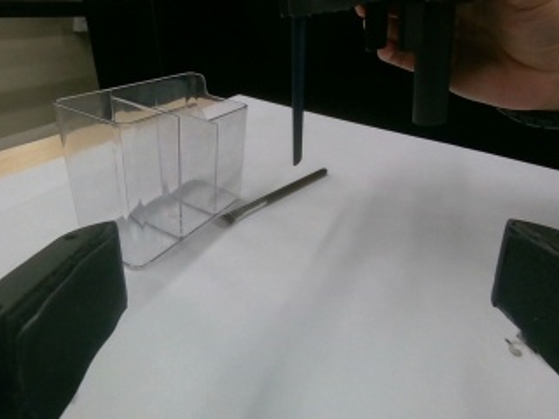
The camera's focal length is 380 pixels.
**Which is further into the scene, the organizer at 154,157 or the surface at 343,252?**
The surface at 343,252

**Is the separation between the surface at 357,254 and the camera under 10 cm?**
No

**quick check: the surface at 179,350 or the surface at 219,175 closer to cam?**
The surface at 179,350

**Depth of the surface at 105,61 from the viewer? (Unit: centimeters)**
About 123.8 cm

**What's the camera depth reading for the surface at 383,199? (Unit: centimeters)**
About 37.2 cm

